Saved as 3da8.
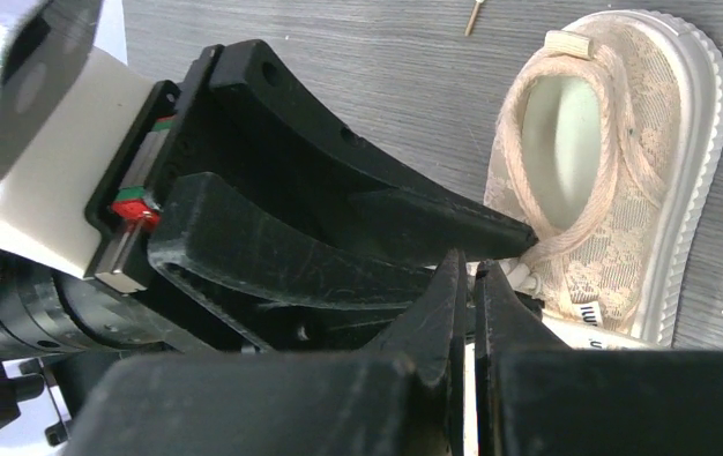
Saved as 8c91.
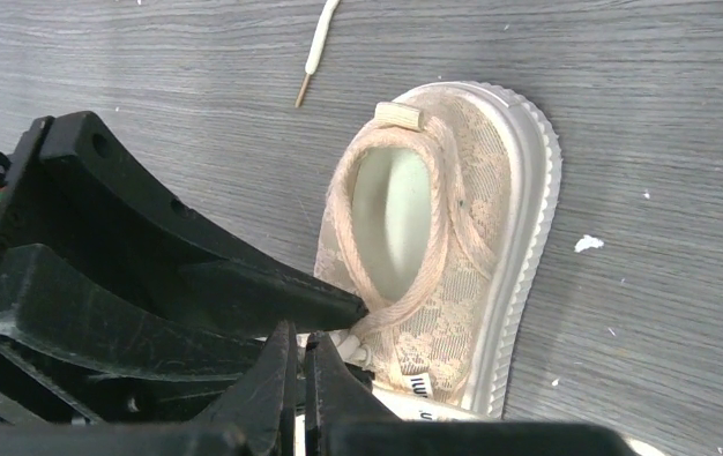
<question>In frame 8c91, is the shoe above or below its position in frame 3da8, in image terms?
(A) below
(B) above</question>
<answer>A</answer>
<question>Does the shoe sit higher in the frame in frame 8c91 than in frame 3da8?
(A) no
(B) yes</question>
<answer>A</answer>
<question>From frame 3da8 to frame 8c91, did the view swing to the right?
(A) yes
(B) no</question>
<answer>A</answer>
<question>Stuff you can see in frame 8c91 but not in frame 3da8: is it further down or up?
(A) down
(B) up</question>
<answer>B</answer>
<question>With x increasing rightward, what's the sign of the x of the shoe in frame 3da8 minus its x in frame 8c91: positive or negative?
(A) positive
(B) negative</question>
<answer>A</answer>
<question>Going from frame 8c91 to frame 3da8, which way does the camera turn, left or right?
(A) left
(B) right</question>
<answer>A</answer>
